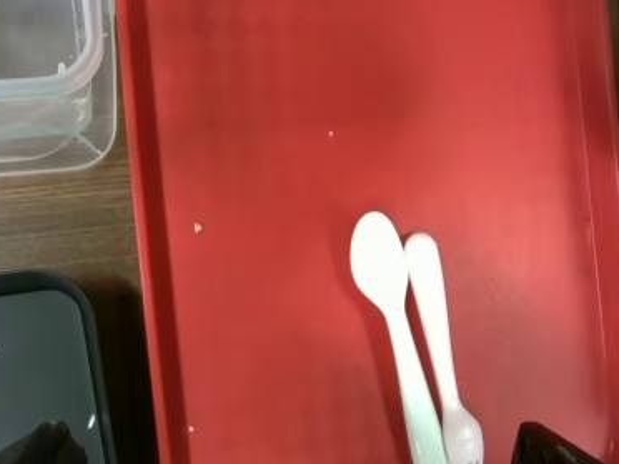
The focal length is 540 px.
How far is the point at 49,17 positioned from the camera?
0.27 m

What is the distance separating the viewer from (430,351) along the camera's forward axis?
1.013ft

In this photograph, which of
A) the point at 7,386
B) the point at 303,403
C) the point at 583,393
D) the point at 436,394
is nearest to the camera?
the point at 7,386

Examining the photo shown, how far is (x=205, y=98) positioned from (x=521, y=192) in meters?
0.20

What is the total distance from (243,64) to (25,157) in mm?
120

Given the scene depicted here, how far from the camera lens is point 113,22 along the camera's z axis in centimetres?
26.8

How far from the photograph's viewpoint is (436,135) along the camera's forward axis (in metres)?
0.33

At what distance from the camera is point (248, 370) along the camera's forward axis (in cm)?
28.2

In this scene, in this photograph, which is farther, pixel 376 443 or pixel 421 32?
pixel 421 32

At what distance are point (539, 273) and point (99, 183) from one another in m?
0.27

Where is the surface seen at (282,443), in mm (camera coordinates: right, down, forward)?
(-15, 114, 285)

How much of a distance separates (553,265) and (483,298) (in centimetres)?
5.6

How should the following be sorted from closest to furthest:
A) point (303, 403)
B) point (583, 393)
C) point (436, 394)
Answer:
point (303, 403) < point (436, 394) < point (583, 393)

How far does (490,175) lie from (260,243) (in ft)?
0.49

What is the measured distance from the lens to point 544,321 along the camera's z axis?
13.39 inches

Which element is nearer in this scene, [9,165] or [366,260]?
[9,165]

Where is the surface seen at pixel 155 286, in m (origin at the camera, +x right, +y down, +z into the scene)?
(-0.077, 0.027, 0.266)

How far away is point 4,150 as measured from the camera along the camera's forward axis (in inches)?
10.04

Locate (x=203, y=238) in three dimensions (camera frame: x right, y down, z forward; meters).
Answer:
(-0.055, 0.004, 0.280)

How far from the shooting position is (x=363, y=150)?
311 millimetres

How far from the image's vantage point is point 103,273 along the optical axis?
267 millimetres

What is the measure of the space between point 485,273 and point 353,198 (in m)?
0.10

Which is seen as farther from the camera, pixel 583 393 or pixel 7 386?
pixel 583 393
